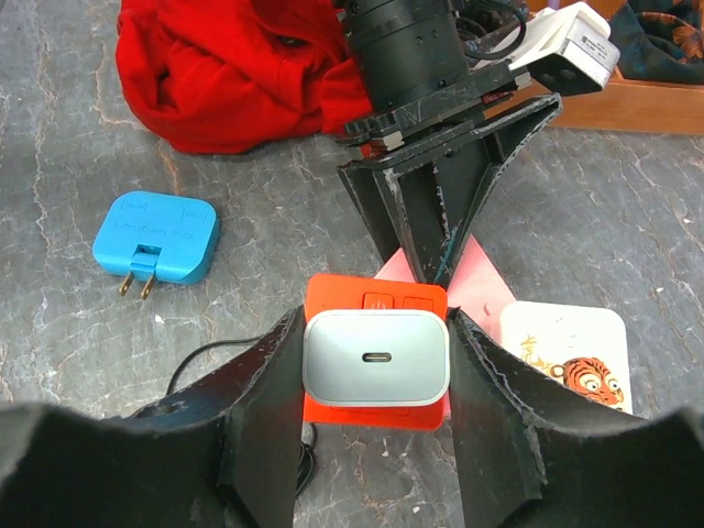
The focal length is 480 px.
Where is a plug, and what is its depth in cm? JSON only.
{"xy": [157, 233], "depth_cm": 28.8}
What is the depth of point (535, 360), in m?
0.197
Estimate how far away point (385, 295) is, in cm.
18.6
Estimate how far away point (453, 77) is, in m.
0.237
